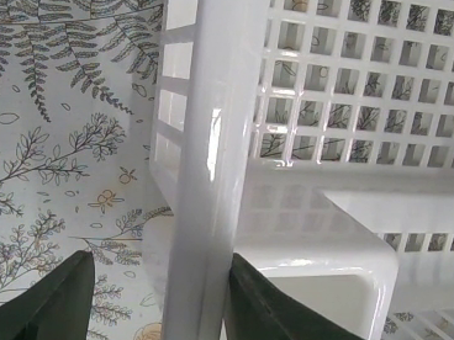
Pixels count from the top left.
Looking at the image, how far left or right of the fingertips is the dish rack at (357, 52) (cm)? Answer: 11.2 cm right
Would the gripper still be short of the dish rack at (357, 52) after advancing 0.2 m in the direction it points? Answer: nope
